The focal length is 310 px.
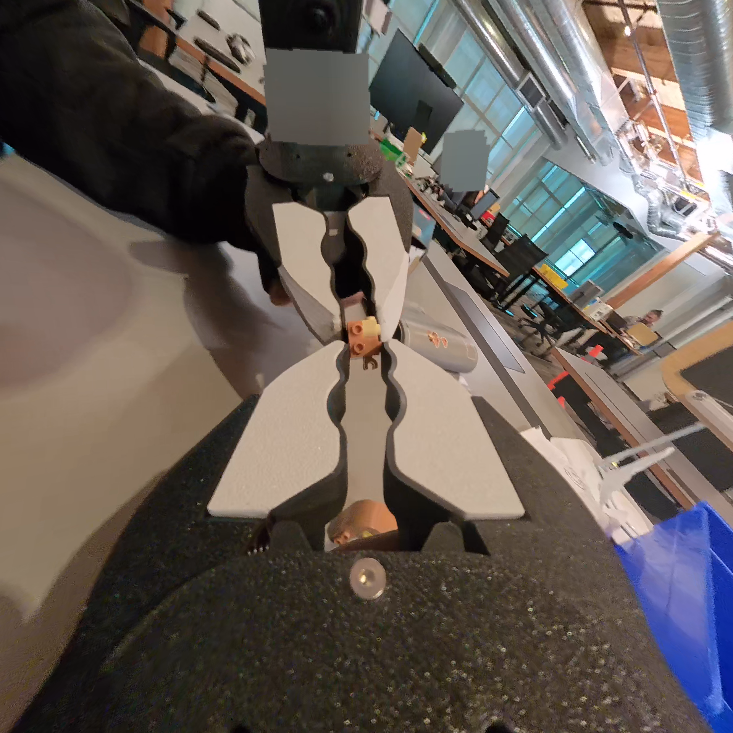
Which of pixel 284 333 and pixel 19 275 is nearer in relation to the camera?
pixel 19 275

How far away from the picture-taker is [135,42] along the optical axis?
4.456ft

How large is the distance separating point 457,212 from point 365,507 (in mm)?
3998

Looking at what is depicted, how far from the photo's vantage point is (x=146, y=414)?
0.163 m

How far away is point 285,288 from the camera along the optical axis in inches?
6.21

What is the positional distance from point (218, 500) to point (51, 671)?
10.4cm

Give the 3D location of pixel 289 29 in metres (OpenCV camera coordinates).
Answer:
(-0.034, -0.149, 0.136)

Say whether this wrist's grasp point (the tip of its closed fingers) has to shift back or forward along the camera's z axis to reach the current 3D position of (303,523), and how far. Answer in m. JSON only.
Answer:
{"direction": "back", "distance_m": 0.075}

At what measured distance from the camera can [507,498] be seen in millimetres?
66

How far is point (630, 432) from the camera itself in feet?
4.394

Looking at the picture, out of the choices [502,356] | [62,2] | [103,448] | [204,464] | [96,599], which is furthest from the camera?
[502,356]

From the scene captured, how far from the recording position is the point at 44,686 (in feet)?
0.314

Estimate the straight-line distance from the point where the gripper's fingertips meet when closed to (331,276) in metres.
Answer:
0.040

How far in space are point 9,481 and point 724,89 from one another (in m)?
4.624

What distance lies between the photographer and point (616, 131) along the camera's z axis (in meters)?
4.942

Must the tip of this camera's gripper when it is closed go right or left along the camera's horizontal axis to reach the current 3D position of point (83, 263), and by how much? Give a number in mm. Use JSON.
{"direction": "left", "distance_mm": 185}

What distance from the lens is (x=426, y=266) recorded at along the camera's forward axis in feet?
2.253

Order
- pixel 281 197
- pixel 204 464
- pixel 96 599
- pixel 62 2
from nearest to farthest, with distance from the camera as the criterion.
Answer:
pixel 96 599 < pixel 204 464 < pixel 281 197 < pixel 62 2

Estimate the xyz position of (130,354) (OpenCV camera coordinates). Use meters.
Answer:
(-0.138, -0.007, 0.179)

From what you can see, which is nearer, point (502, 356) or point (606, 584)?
point (606, 584)

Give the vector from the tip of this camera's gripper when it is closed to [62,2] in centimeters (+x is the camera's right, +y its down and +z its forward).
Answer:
(-19.8, -22.8, 5.7)

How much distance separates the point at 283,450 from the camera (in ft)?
0.250

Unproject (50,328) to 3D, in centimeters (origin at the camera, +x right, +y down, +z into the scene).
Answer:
(-16.9, -2.0, 16.4)

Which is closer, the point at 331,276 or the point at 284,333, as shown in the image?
the point at 331,276

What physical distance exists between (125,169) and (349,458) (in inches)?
10.89

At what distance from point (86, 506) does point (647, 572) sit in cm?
36.1

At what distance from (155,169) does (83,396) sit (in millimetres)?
190
